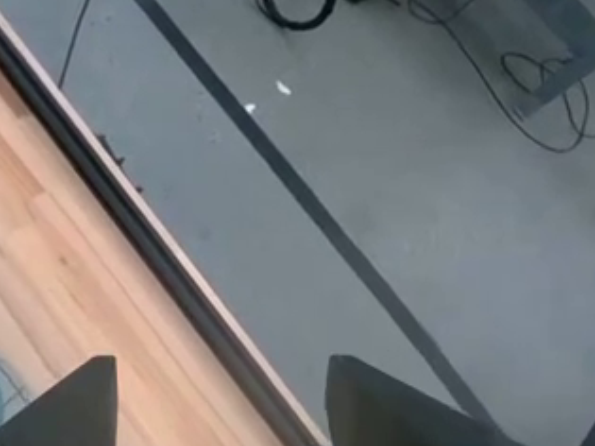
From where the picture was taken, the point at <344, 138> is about 2105 millimetres away.
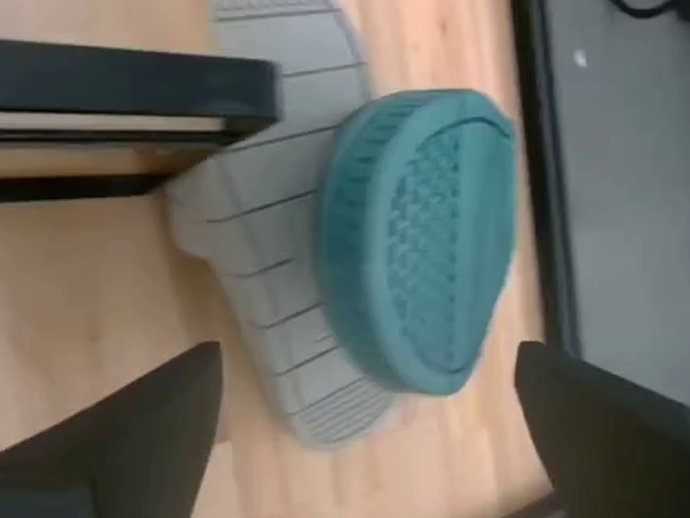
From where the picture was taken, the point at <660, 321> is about 1959 millimetres away.
